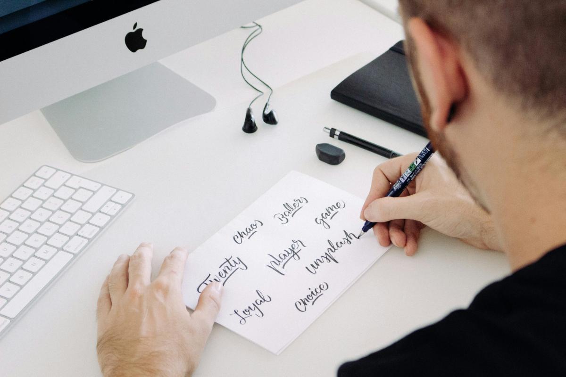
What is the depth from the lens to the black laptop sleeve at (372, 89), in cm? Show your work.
Edges: (402, 40), (402, 128)
True size parallel to the image plane ~ 14.8 cm
Size in the image = 128 - 40 = 88 px
Focal length ~ 560 px
Depth = focal length * true size / size in the image = 560 * 14.8 / 88 = 94.2 cm
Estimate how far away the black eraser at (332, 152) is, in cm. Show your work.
Edges: (315, 147), (345, 158)
True size parallel to the image plane ~ 4.8 cm
Size in the image = sqrt((345 - 315)**2 + (158 - 147)**2) = 32 px
Depth = focal length * true size / size in the image = 560 * 4.8 / 32 = 84.0 cm
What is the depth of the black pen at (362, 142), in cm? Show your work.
Edges: (323, 128), (398, 156)
True size parallel to the image plane ~ 12.5 cm
Size in the image = sqrt((398 - 323)**2 + (156 - 128)**2) = 80 px
Depth = focal length * true size / size in the image = 560 * 12.5 / 80 = 87.5 cm
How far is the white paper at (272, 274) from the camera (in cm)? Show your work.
Edges: (216, 322), (352, 194)
True size parallel to the image plane ~ 24.0 cm
Size in the image = sqrt((352 - 216)**2 + (322 - 194)**2) = 187 px
Depth = focal length * true size / size in the image = 560 * 24.0 / 187 = 71.9 cm
